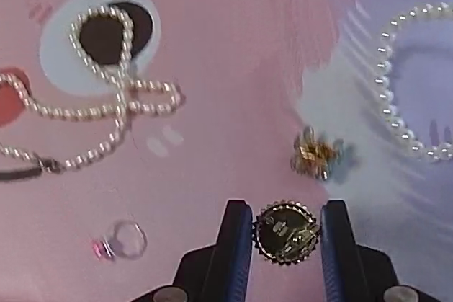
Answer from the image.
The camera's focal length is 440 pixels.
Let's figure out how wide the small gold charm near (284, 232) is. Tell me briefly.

About 0.7 inches across.

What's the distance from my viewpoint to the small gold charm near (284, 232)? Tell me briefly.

Estimated at 4.9 inches.

